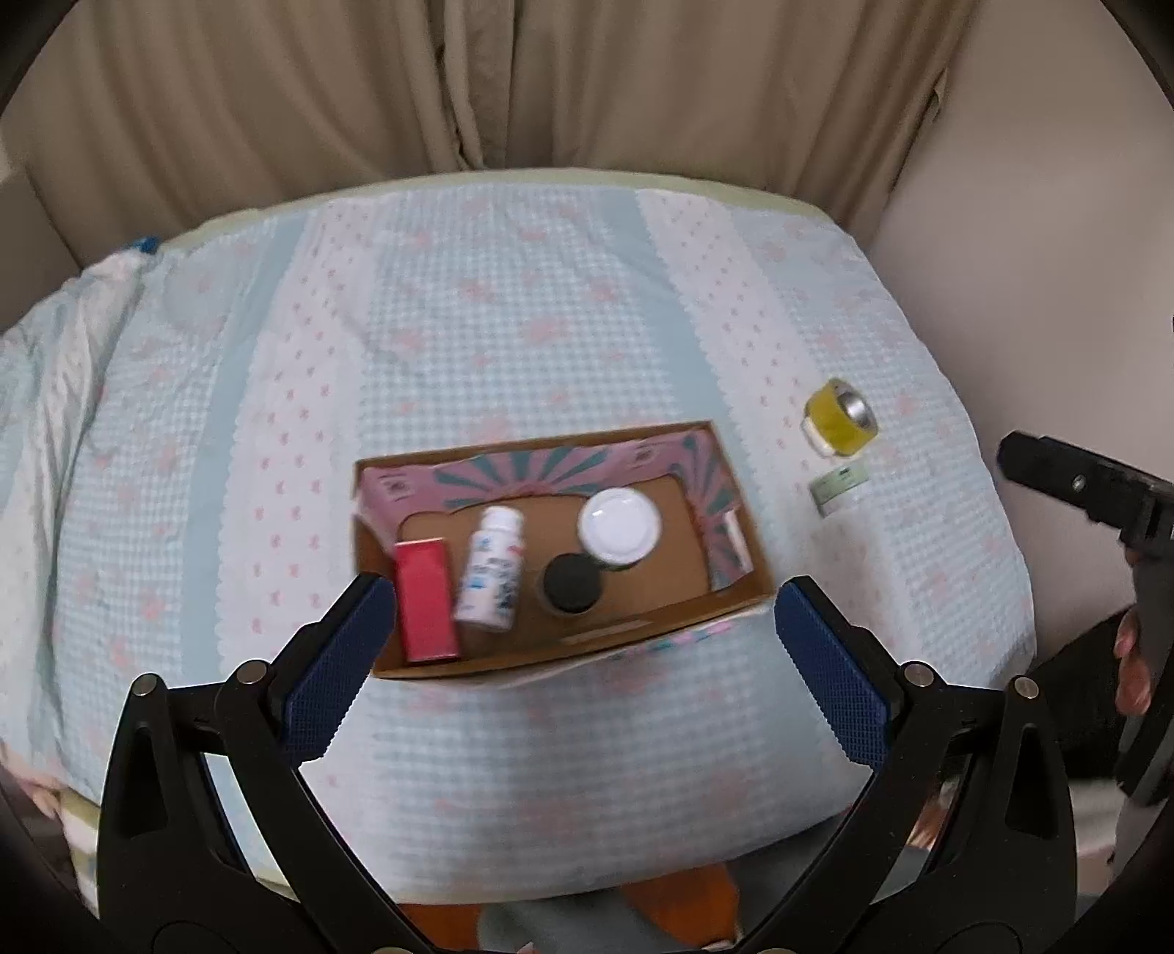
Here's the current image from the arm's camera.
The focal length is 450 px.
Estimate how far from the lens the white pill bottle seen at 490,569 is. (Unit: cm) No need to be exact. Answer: 38 centimetres
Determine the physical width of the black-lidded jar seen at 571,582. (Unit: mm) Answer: 55 millimetres
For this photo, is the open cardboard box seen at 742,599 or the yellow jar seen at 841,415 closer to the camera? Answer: the open cardboard box
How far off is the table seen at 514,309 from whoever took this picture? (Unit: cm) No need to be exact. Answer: 59 centimetres
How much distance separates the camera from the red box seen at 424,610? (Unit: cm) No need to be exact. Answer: 36 centimetres
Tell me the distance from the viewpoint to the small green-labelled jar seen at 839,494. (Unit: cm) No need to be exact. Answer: 50 centimetres
